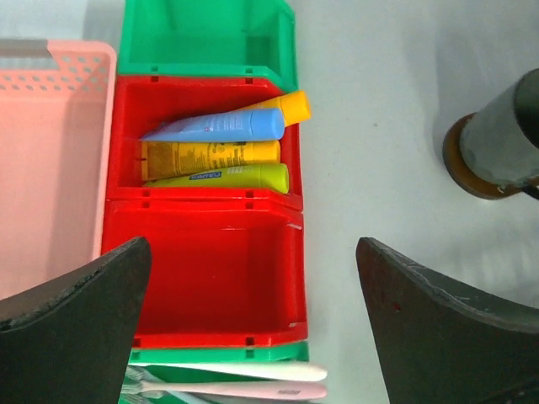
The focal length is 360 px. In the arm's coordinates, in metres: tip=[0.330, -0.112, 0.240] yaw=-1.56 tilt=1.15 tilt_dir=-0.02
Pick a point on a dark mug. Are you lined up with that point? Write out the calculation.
Dark mug: pixel (502, 140)
Going straight down, the gripper lands at: (240, 282)
Gap right in the image ≈ 0.234 m
Gap up in the image ≈ 0.118 m
Image right, in the arm's axes = (cos(yaw), sin(yaw)) = (cos(-1.56), sin(-1.56)) = (0.011, -1.000)
Image up, in the arm's axes = (-sin(yaw), cos(yaw)) = (1.000, 0.011)
Move = gap right × image right + gap up × image up = 0.234 × (0.011, -1.000) + 0.118 × (1.000, 0.011) = (0.121, -0.233) m
New position = tip + move = (0.330, -0.112) + (0.121, -0.233) = (0.451, -0.345) m
Distance to move = √(0.121² + (-0.233)²) = 0.263 m
Lined up (within 0.02 m)? 0.263 ≥ 0.02, so no
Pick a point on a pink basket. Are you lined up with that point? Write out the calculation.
Pink basket: pixel (4, 122)
Going straight down, the gripper lands at: (240, 282)
Gap right in the image ≈ -0.262 m
Gap up in the image ≈ 0.172 m
Image right, in the arm's axes = (cos(yaw), sin(yaw)) = (cos(-1.56), sin(-1.56)) = (0.011, -1.000)
Image up, in the arm's axes = (-sin(yaw), cos(yaw)) = (1.000, 0.011)
Move = gap right × image right + gap up × image up = -0.262 × (0.011, -1.000) + 0.172 × (1.000, 0.011) = (0.169, 0.264) m
New position = tip + move = (0.330, -0.112) + (0.169, 0.264) = (0.499, 0.152) m
Distance to move = √(0.169² + 0.264²) = 0.313 m
Lined up (within 0.02 m)? 0.313 ≥ 0.02, so no
